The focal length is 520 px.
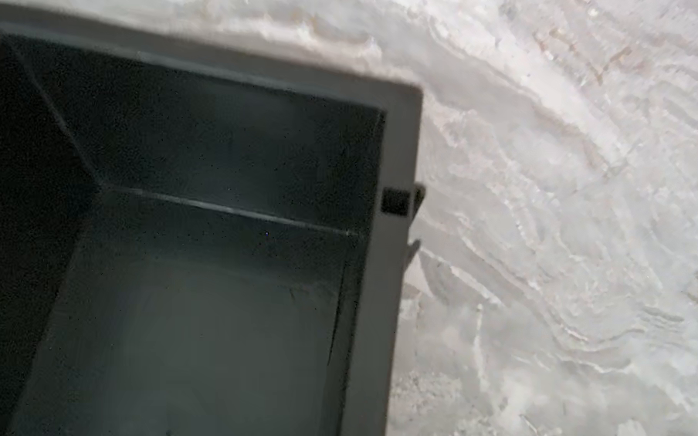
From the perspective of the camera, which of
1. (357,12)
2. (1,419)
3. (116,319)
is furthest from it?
(357,12)

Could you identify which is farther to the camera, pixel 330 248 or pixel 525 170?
pixel 525 170

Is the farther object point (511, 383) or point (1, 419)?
point (511, 383)

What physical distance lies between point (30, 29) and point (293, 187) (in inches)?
3.36

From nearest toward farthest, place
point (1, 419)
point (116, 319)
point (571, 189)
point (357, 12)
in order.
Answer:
point (1, 419) < point (116, 319) < point (571, 189) < point (357, 12)

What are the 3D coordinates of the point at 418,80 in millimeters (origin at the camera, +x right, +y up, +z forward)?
(33, 60, 245)

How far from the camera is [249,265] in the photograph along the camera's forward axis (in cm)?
19.8

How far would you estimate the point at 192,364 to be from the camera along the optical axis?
0.181m

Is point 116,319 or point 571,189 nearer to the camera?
point 116,319

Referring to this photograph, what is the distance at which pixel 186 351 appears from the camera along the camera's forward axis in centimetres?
18.3

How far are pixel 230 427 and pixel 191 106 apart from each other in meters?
0.099

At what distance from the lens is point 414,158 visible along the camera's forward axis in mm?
133

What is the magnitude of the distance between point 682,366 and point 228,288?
7.09 inches

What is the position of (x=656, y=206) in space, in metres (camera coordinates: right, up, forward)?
(0.139, 0.005, 0.230)

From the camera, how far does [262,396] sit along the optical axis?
179 mm

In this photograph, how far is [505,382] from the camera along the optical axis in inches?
7.54

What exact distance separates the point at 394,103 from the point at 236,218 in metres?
0.090

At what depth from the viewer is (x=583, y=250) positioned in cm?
21.7

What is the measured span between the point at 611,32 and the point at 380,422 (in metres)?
0.249

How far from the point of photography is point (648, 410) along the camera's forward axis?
7.56 inches

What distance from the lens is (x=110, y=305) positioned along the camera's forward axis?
18.6 centimetres

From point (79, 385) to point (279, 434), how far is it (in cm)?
6.8

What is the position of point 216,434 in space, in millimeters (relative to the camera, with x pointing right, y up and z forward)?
(-44, -68, 174)
